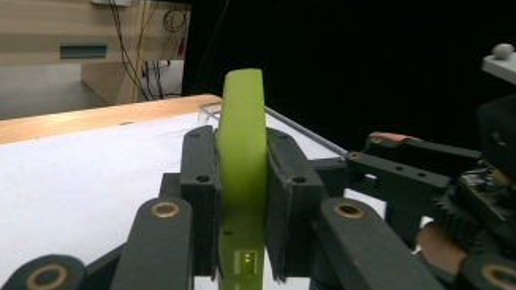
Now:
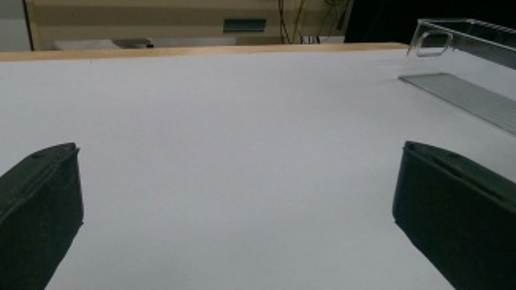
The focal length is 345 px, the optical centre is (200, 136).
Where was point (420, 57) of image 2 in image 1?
hidden
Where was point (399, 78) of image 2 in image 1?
hidden
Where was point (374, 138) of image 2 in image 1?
hidden
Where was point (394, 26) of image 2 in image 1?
[224, 56]
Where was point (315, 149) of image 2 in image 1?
out of view
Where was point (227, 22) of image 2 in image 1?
[63, 49]
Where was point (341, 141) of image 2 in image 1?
hidden
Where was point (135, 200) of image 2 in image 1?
out of view
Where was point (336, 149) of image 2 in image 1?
hidden
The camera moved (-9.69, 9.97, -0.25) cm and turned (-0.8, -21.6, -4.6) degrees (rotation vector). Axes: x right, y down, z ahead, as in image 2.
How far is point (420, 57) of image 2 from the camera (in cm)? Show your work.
Same point in image 1: hidden, so can't triangulate
Depth by eye ~ 40.6 cm
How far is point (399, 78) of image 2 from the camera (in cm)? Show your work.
Same point in image 1: hidden, so can't triangulate
Depth by eye ~ 43.4 cm
